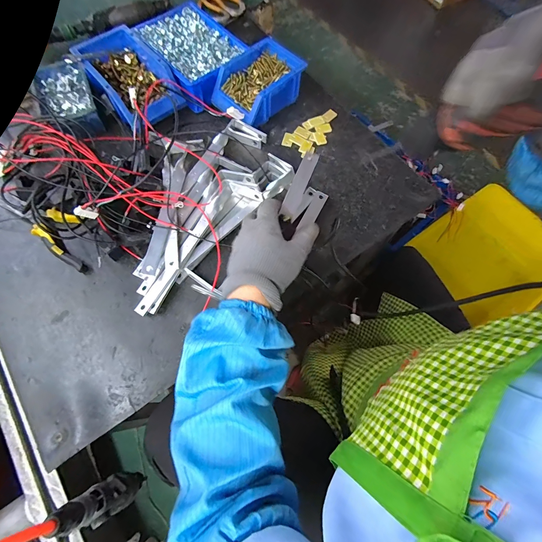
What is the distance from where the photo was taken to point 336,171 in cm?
53.6

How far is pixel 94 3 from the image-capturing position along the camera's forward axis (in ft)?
2.369

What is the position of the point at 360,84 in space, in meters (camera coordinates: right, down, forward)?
(0.535, -1.121, 1.770)

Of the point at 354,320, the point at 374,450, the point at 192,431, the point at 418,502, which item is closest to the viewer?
the point at 418,502

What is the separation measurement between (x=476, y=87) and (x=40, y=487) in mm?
578

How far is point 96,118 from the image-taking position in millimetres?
530

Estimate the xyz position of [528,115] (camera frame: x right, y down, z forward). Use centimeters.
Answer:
(14.7, -8.9, 16.8)

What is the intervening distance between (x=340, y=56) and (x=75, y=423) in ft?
7.385

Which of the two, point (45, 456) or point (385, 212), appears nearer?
point (45, 456)

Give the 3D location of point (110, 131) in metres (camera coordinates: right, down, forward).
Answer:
(-0.300, -0.262, 0.554)

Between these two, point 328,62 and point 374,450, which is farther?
point 328,62

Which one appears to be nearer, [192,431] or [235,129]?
[192,431]

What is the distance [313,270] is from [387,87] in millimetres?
1802

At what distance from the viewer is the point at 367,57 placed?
6.211ft

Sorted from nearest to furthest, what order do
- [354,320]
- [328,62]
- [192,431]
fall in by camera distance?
1. [192,431]
2. [354,320]
3. [328,62]

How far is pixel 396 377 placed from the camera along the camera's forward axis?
297mm

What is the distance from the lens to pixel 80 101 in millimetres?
528

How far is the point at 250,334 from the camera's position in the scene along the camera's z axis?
0.261 metres

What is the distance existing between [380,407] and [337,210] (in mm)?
325

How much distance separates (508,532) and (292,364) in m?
1.018

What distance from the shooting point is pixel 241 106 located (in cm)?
53.3

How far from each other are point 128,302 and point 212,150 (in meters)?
0.290

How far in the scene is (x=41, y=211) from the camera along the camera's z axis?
47.2 centimetres
